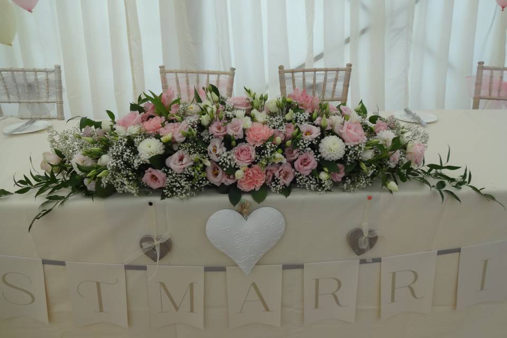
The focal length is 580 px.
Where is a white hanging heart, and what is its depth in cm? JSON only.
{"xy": [245, 234], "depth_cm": 152.3}
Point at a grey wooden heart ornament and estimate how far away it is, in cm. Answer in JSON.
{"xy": [153, 250], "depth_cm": 156.9}
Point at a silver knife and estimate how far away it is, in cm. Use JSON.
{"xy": [21, 127], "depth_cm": 219.3}
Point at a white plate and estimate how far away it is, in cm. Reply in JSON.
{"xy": [413, 119], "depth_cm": 227.3}
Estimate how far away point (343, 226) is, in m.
1.58
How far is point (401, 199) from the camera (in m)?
1.57
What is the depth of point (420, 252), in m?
1.63
